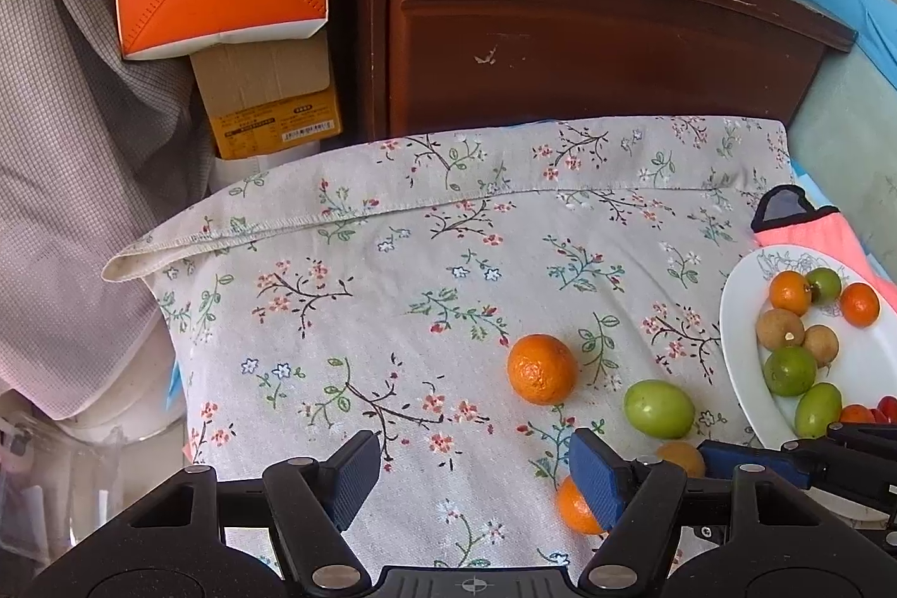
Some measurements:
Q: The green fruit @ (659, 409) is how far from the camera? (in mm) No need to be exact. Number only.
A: 205
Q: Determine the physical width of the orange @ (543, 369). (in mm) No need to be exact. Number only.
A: 33
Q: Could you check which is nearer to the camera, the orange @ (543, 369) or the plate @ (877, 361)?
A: orange
